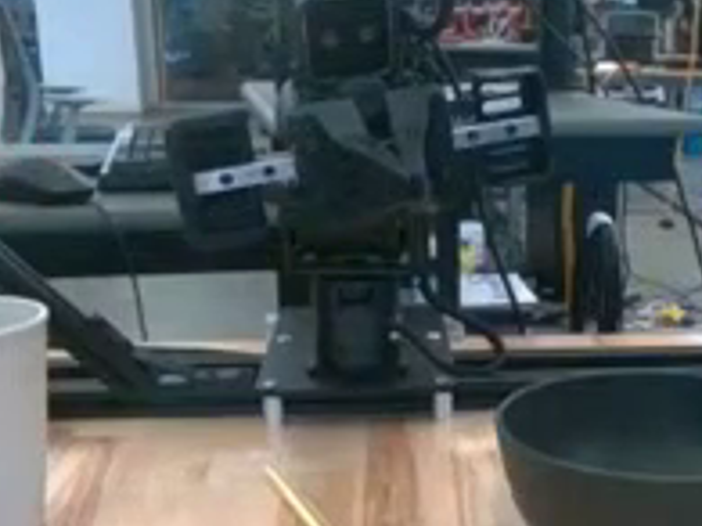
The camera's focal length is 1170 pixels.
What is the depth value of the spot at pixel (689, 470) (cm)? Its depth is about 56.8 cm.
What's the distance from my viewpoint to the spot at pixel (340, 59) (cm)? It's 59.8 cm away.
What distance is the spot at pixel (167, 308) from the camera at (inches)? Depth: 44.2 in.
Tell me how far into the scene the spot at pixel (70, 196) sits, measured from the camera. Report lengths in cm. Approximately 120.4 cm.
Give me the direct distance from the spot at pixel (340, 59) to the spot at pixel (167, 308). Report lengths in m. I get 0.566 m.
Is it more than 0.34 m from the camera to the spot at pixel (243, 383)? yes
